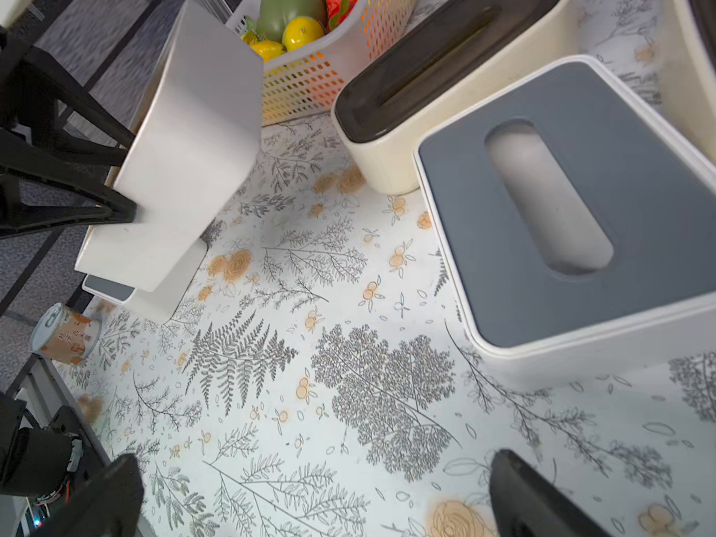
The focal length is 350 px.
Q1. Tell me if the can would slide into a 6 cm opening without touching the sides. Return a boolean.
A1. false

